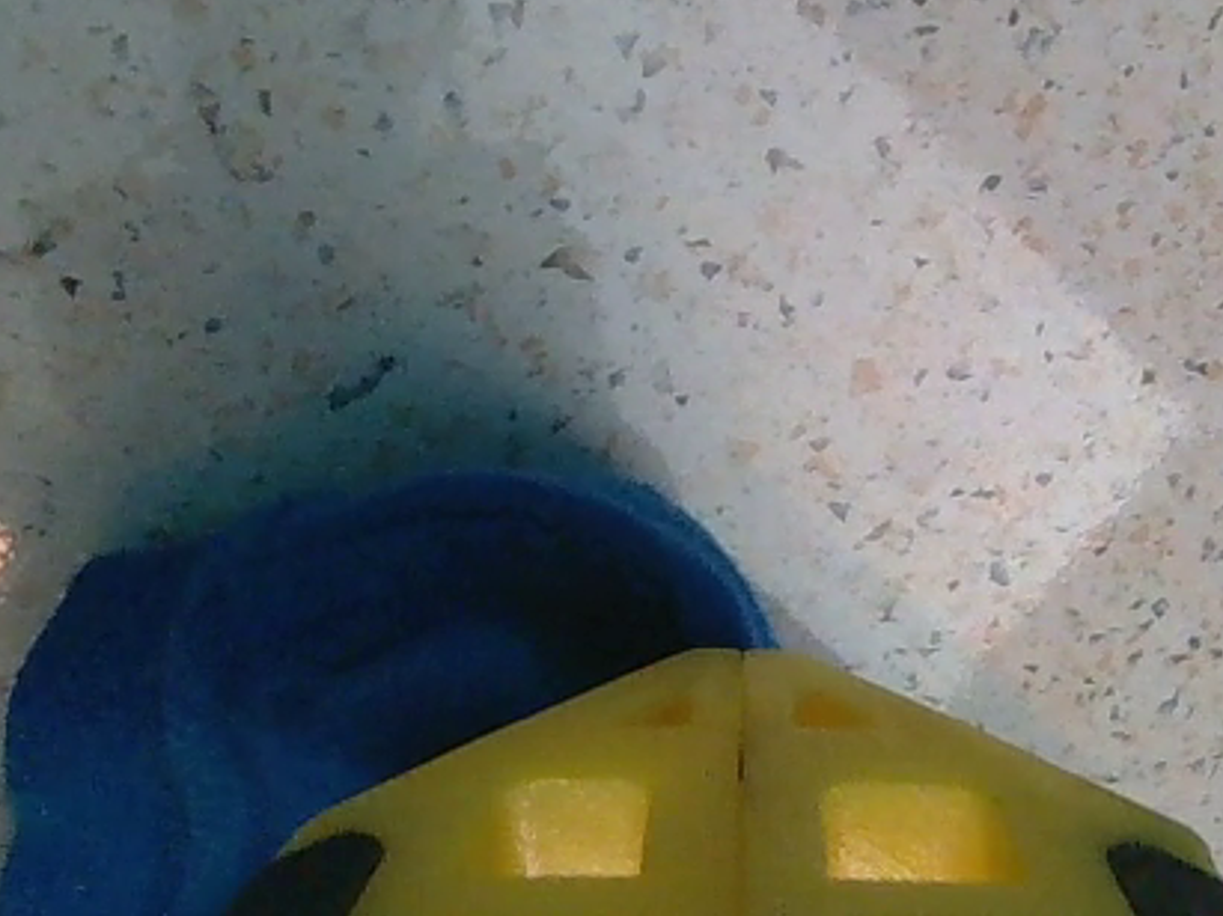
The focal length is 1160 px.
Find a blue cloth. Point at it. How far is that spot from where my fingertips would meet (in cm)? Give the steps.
Where the fingertips would meet: pixel (741, 715), depth ~ 9.3 cm
Blue cloth: pixel (221, 685), depth ~ 11.8 cm
Forward = object depth - fingertip depth = 11.8 - 9.3 = 2.5 cm
Right of the fingertips ~ -5.3 cm
Down from the fingertips ~ 0.6 cm
Straight-line distance = sqrt(forward**2 + right**2 + down**2) = sqrt(2.5**2 + (-5.3)**2 + 0.6**2) = 5.9 cm
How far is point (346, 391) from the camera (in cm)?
11.8
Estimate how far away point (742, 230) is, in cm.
12.8
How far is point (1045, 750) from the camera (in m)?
0.163
